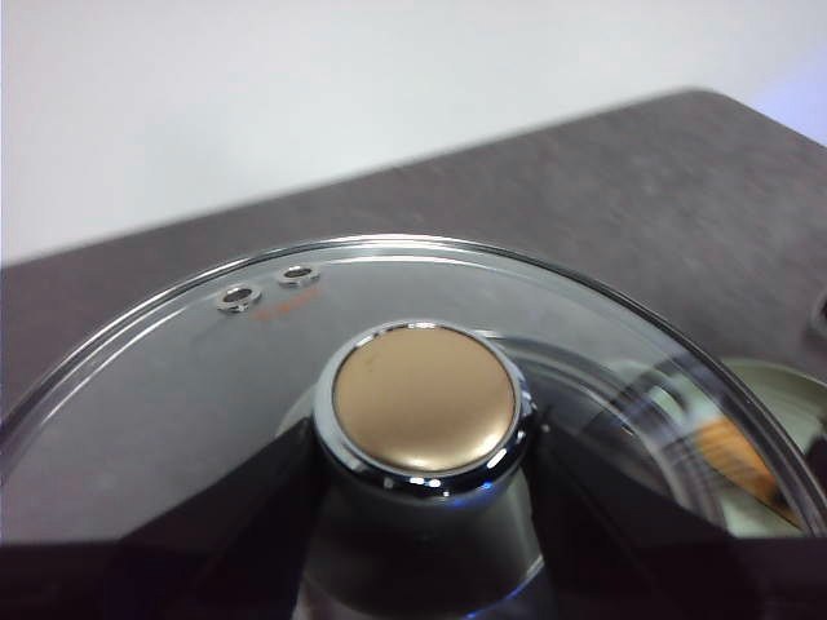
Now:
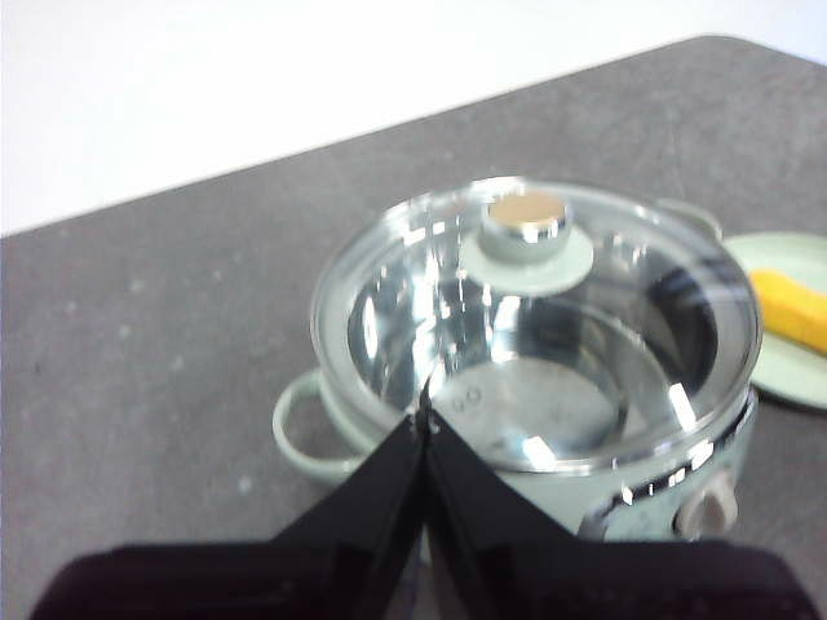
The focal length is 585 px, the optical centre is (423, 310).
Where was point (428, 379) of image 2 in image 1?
hidden
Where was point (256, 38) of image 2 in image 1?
[219, 82]
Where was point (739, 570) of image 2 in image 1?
on the gripper
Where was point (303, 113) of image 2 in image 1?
[268, 158]
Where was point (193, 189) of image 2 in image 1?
[145, 236]
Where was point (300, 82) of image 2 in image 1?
[266, 127]
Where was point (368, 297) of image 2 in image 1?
hidden
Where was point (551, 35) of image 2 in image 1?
[534, 84]
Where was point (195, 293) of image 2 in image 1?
hidden
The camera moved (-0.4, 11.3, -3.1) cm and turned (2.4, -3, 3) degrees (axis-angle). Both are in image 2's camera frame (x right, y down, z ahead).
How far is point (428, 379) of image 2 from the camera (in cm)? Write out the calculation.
Same point in image 1: hidden, so can't triangulate
Depth ≈ 41.7 cm
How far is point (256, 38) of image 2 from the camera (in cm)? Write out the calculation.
Same point in image 1: (219, 82)
Lens distortion: small
Without the rotation = (219, 82) rotated by (-2.4, 3, -3) degrees = (245, 123)
Disparity in y = 123 - 38 = 85 px
Pixels from centre = 123 - 310 = -187 px
Depth = (focal length · move down - pixels from centre · move ahead) / disparity = (585 · 11.3 - (-187) · (-3.1)) / 85 = (6610.5 - 579.7) / 85 = 6030.8 / 85 = 71.0 cm
